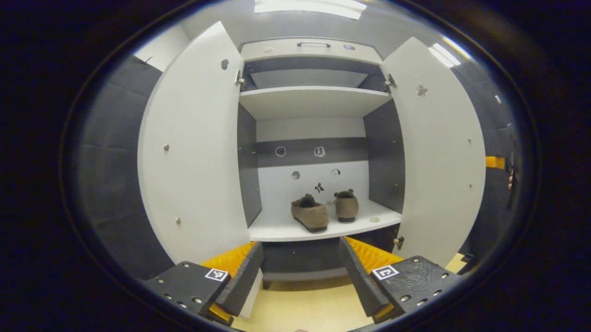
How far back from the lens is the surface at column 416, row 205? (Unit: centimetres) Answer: About 31.6cm
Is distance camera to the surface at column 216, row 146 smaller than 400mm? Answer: Yes
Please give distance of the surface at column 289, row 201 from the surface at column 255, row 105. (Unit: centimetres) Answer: About 46.7cm
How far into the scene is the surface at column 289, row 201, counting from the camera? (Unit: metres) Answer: About 0.633m
